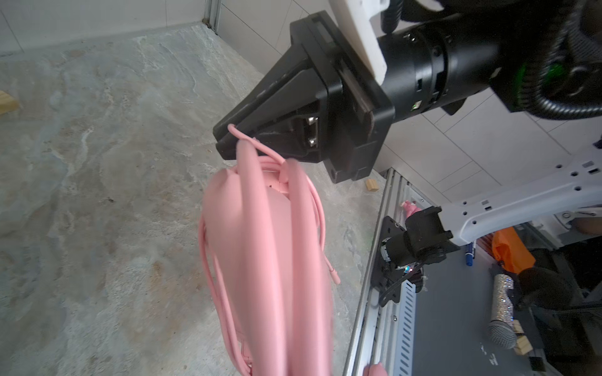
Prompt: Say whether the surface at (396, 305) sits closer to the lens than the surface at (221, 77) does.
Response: Yes

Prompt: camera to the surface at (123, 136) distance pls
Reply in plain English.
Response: Approximately 36.0 cm.

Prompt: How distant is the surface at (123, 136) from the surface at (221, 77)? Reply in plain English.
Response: About 28.9 cm, straight-line.

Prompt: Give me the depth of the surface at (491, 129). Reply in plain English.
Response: 53.0 cm.

